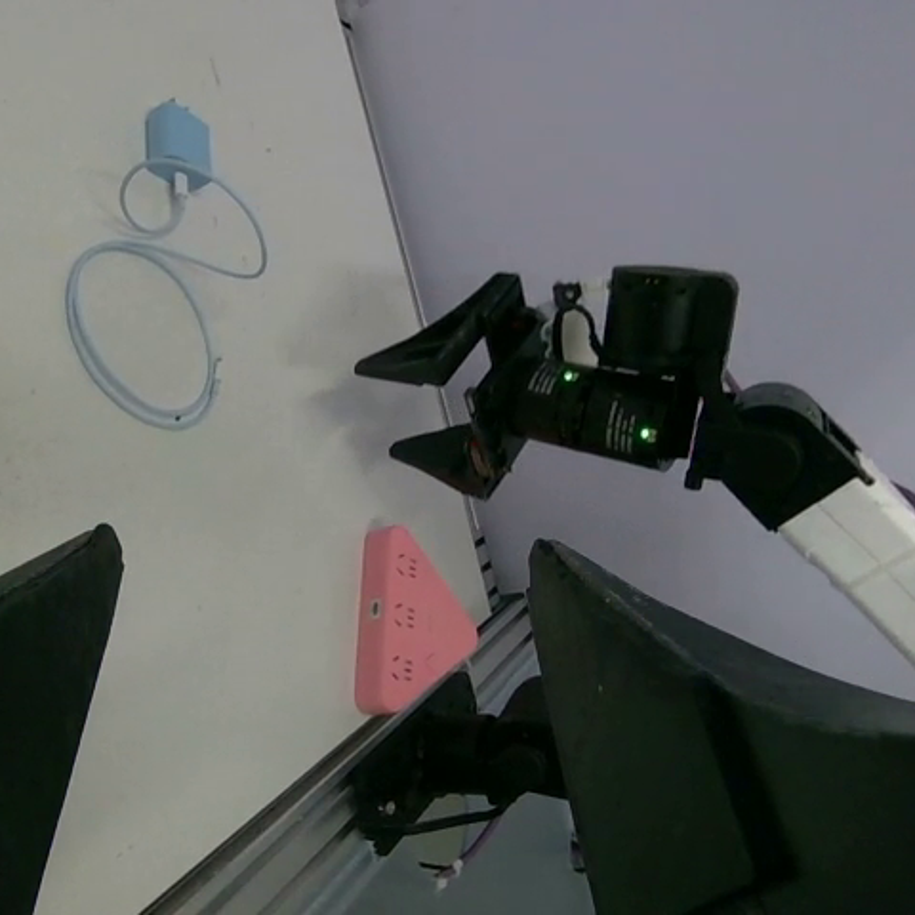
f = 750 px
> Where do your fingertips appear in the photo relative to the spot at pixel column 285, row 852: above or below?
The fingertips appear above the spot at pixel column 285, row 852 in the photo.
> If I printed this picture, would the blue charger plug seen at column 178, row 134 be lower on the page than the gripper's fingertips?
No.
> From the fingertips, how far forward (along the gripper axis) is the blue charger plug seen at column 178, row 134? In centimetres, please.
About 40.8 centimetres, forward only.
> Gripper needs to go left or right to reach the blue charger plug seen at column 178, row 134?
Easy: left.
